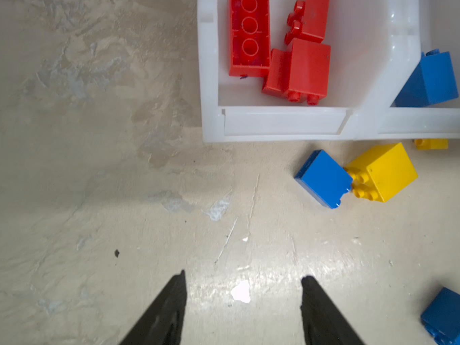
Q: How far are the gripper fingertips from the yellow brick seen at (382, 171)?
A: Approximately 151mm
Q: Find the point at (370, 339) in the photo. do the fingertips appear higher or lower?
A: Higher
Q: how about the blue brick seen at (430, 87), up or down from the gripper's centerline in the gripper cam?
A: Up
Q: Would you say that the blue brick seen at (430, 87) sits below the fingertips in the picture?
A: No
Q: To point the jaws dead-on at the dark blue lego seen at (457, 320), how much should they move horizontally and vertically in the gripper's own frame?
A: 190mm to the right, 122mm down
